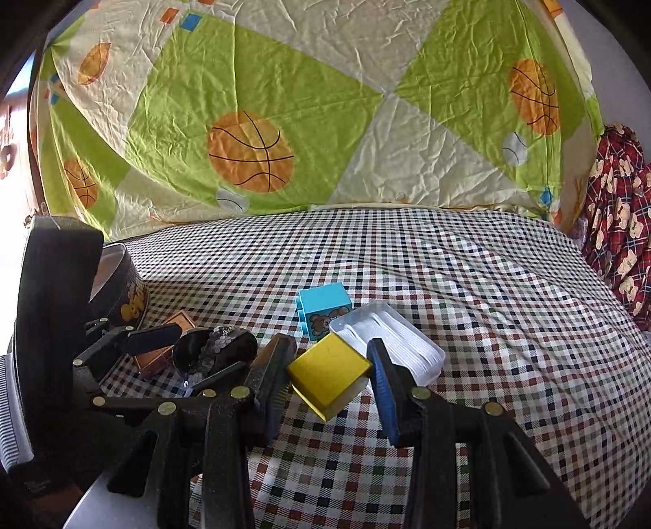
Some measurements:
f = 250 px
The surface at [485, 416] is at a depth of 0.060 metres.
Out of the surface at [394, 330] and the surface at [135, 313], closest to the camera is the surface at [394, 330].
The surface at [135, 313] and the surface at [231, 136] sit about 0.317 metres from each other.
From where the picture was taken, the surface at [270, 234] is about 0.387 metres away.
The surface at [142, 123] appears at a camera distance of 0.314 metres.
Of the surface at [231, 136] and the surface at [146, 191], the camera is closer to the surface at [231, 136].
